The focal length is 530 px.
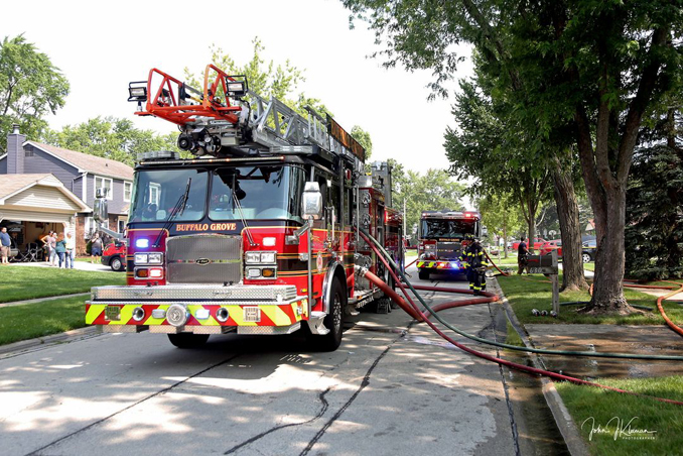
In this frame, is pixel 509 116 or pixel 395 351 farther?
pixel 509 116

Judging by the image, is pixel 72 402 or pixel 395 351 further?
pixel 395 351

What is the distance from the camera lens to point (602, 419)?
14.3 ft

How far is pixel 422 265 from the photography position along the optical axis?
20.1 m

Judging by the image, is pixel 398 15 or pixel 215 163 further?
pixel 398 15

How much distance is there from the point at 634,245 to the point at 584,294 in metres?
6.10

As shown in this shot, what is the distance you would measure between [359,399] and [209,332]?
6.01 ft

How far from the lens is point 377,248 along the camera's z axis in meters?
9.87

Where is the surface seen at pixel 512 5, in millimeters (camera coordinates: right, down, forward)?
(3092, -4022, 9648)

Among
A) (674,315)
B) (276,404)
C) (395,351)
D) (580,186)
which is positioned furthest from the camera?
(580,186)

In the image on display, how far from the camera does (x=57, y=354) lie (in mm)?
7531

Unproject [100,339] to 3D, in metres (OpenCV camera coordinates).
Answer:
(-4.04, 1.86, 8.91)

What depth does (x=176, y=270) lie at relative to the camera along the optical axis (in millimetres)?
6492

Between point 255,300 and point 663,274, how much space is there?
50.7 feet

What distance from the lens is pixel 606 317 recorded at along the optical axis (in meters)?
9.55

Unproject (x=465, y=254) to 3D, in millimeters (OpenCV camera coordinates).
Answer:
(3492, 749, 14953)

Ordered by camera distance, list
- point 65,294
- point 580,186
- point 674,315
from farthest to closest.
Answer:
point 580,186 > point 65,294 > point 674,315

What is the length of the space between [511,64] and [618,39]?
199 centimetres

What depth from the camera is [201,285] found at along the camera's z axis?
20.7ft

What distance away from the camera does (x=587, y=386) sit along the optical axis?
5.39m

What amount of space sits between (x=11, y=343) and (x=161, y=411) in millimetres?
4643

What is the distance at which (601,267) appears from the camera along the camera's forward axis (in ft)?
32.8

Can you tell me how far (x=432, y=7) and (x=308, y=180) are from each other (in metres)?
7.51
